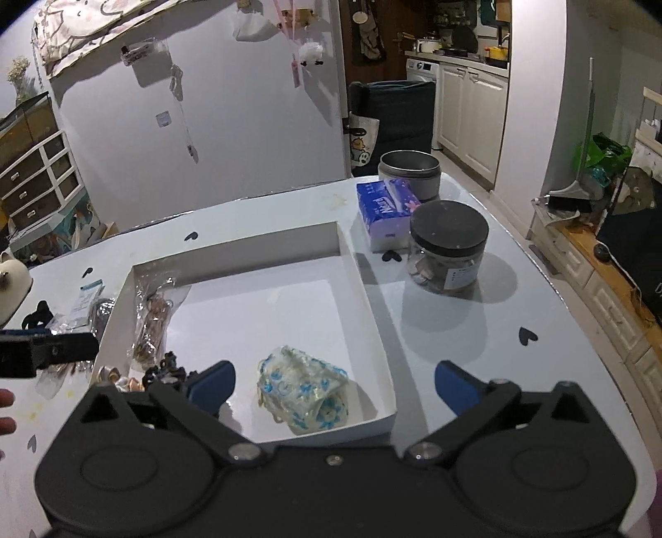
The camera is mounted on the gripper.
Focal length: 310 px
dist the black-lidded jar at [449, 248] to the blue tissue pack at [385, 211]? Approximately 4.7in
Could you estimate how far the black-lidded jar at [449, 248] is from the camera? Approximately 12.4in
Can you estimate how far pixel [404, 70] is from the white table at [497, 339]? Approximately 127.4in
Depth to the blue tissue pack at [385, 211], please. Approximately 15.7in
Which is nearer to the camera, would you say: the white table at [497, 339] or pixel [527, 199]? The white table at [497, 339]
